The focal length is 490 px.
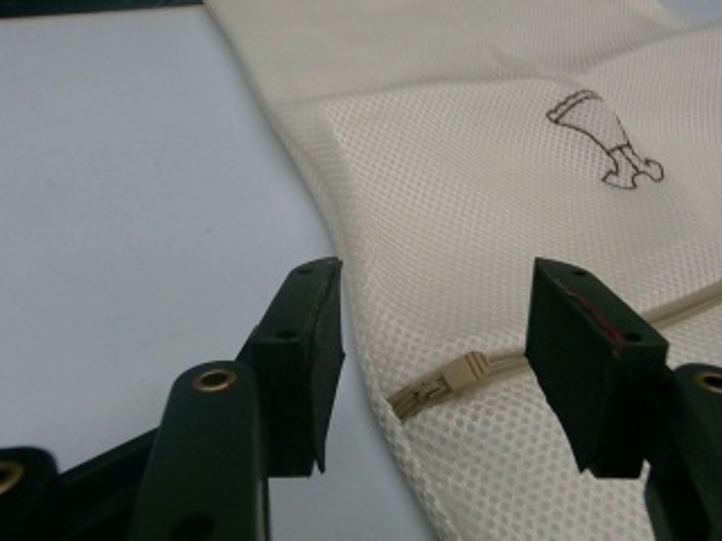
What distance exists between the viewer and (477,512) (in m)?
0.154

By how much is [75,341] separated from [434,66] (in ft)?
0.871

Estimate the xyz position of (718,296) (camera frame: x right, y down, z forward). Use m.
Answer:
(0.169, 0.012, 0.219)

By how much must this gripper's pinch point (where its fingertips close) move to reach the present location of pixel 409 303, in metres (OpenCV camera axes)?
(0.004, 0.006, 0.095)

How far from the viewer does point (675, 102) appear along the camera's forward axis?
32.2 centimetres

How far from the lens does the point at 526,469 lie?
0.160m

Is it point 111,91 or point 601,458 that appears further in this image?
point 111,91

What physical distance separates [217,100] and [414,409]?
21.4cm

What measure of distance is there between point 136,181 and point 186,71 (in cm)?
10.0

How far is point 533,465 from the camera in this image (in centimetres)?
16.0

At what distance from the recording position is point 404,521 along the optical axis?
15.8 centimetres

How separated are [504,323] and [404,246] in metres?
0.056

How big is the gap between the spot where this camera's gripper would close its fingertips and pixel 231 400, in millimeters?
57

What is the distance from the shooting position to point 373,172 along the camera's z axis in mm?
247

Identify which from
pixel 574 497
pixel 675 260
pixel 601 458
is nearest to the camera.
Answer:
pixel 601 458

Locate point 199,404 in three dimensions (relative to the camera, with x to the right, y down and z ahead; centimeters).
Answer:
(-2.1, 1.8, 6.7)

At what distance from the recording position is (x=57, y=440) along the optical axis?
6.65 inches

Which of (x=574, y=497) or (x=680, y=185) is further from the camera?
(x=680, y=185)

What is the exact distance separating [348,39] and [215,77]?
0.321 feet

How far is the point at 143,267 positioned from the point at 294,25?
220 mm

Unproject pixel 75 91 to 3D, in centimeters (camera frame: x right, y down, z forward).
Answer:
(-16.1, -10.1, 28.5)

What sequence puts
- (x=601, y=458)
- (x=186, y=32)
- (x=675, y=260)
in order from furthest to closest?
(x=186, y=32) > (x=675, y=260) > (x=601, y=458)

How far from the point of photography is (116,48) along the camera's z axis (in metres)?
0.314

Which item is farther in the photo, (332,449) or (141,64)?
(141,64)

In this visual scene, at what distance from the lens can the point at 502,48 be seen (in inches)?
13.84

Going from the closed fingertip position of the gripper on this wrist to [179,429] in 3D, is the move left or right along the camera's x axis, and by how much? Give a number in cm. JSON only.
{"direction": "left", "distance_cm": 3.9}

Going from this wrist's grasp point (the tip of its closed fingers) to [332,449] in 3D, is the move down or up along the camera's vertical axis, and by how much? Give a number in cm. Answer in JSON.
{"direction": "down", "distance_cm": 5.5}
